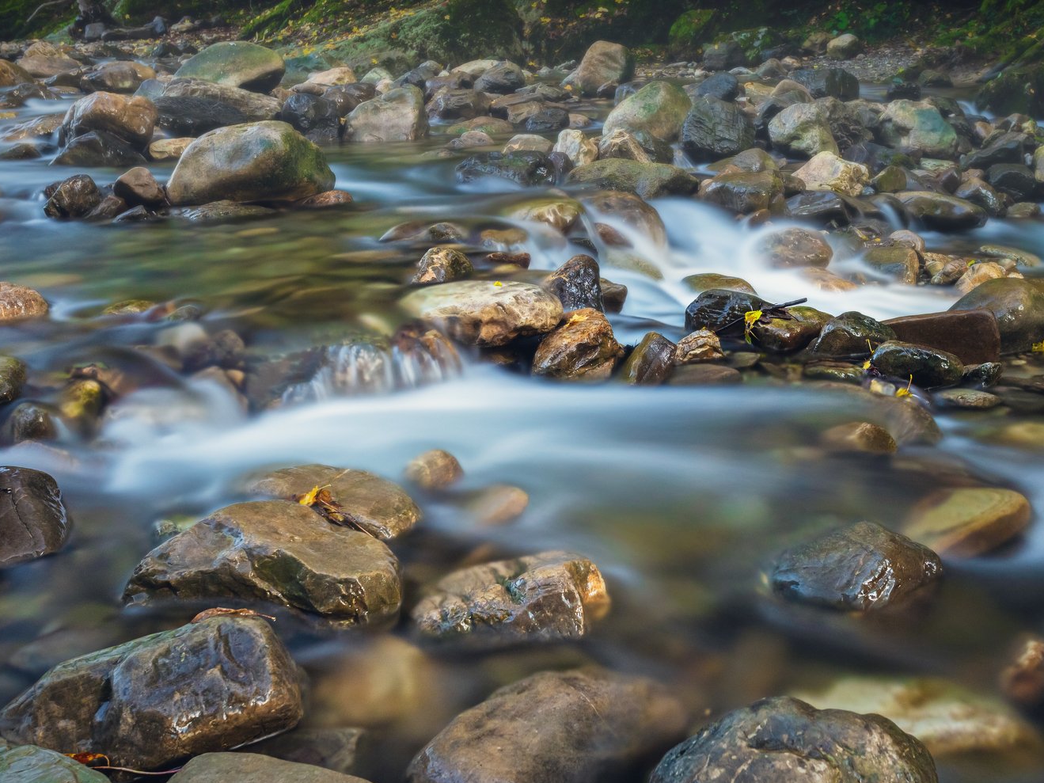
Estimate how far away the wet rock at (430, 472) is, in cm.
450.0
